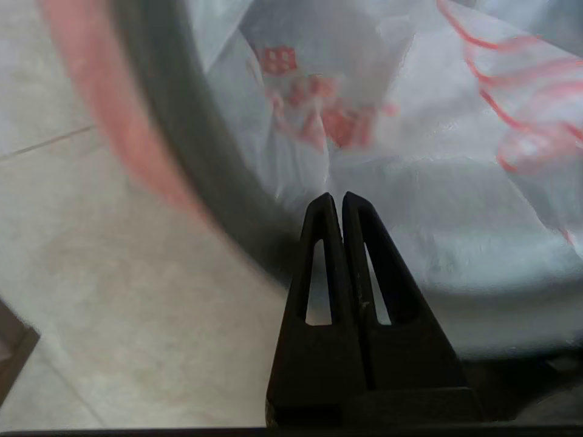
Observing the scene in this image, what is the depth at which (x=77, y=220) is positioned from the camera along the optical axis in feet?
1.28

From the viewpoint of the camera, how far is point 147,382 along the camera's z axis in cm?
49.2

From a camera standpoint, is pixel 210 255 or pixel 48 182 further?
pixel 210 255

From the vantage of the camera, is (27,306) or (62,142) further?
(27,306)

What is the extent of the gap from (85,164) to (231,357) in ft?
0.94

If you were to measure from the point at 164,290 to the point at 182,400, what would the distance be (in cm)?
17.4

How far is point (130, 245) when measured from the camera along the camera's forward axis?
0.41 meters

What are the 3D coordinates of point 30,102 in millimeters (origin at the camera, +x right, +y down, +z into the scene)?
(-221, -98, 340)

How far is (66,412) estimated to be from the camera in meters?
0.48

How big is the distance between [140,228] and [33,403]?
0.870 feet

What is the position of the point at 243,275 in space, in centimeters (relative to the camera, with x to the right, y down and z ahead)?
(-5.5, 6.6, 45.6)

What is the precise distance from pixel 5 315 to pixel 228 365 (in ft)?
0.82

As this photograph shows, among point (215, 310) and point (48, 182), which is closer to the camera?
point (48, 182)

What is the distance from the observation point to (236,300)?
18.43 inches

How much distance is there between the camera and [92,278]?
42.0 centimetres

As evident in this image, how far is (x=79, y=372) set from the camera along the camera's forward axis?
18.30 inches

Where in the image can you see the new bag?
(461, 182)

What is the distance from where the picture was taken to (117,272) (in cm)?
42.2
